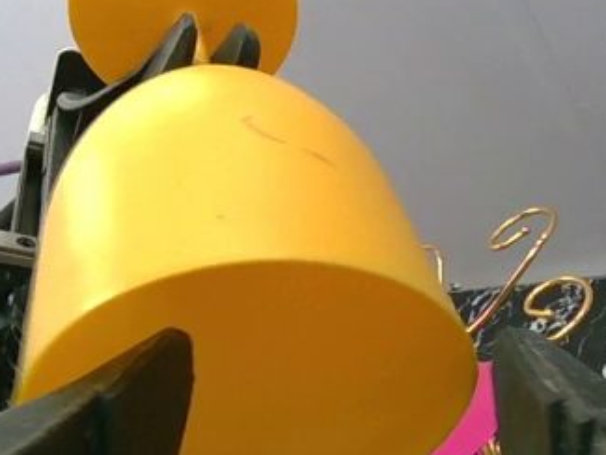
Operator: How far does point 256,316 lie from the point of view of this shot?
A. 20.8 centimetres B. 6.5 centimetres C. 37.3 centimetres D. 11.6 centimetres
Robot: D
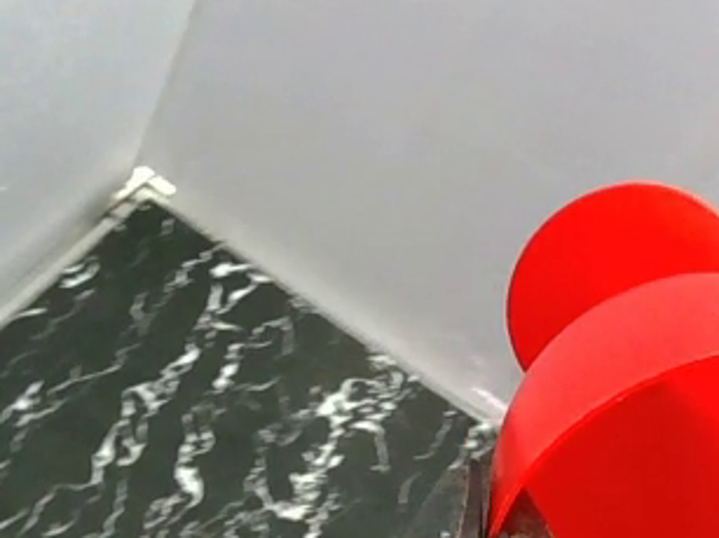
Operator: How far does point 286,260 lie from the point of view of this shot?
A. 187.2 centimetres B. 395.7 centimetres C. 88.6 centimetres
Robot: C
